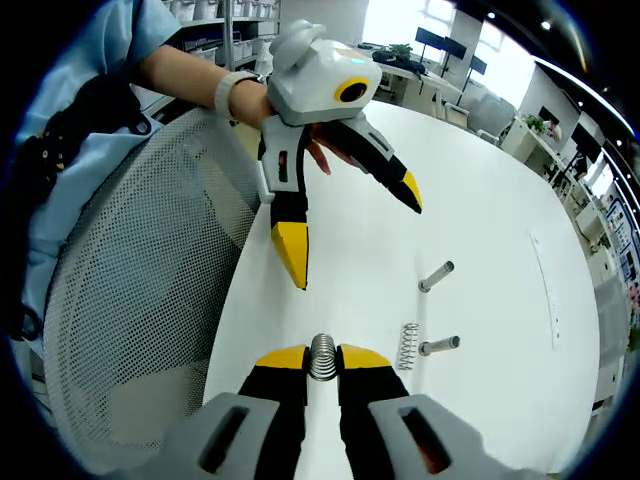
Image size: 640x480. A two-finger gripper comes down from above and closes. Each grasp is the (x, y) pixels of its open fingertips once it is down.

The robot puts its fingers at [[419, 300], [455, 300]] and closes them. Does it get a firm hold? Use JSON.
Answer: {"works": false, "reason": "misses"}

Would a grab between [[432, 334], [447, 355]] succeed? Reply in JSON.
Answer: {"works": true}

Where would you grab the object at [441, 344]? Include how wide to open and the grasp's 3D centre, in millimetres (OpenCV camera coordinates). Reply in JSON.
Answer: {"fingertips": [[436, 331], [439, 361]], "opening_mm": 32, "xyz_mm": [117, 101, 175]}

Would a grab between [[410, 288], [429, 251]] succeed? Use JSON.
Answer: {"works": false, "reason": "slips"}

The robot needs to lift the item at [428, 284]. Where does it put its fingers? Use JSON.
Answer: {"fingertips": [[419, 266], [451, 288]]}

